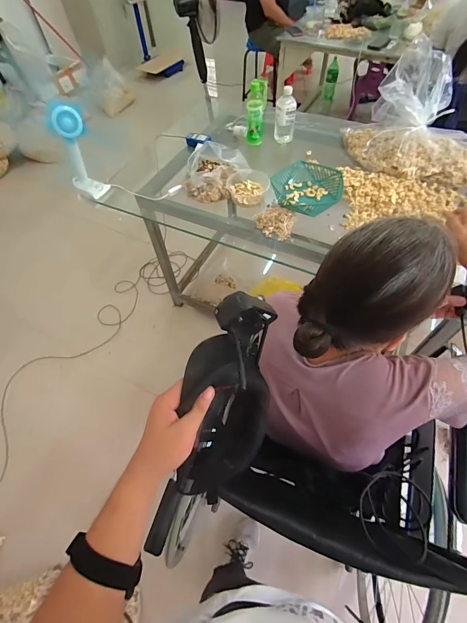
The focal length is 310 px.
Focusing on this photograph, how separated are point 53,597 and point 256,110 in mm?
1330

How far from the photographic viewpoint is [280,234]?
959 millimetres

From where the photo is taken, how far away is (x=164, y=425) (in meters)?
0.338

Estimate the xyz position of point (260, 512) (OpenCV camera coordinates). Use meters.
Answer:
(0.042, 0.310, 0.475)

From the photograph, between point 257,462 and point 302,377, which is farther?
point 257,462

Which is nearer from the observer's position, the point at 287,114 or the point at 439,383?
the point at 439,383

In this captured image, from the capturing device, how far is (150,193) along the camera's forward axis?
3.879 ft

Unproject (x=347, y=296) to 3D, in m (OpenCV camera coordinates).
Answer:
(0.137, -0.018, 0.371)

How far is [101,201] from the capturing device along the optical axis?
109.8 cm

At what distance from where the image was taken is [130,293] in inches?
66.66

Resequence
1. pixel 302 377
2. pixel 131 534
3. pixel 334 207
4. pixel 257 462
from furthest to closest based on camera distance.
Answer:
pixel 334 207 → pixel 257 462 → pixel 302 377 → pixel 131 534

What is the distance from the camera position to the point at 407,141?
1.023 meters

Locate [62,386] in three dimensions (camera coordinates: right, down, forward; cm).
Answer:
(-78.0, 34.2, 140.5)

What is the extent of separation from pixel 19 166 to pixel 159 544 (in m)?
2.673

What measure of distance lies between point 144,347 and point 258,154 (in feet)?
3.417

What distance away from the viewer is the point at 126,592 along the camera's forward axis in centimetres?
32.5

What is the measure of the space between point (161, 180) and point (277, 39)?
1.465 m

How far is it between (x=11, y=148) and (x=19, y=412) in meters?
1.844

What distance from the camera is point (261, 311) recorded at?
381 millimetres

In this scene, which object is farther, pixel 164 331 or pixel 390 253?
pixel 164 331

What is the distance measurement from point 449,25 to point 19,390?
2459 mm

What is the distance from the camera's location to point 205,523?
1142 millimetres

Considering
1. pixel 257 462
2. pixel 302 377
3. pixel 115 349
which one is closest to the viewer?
pixel 302 377
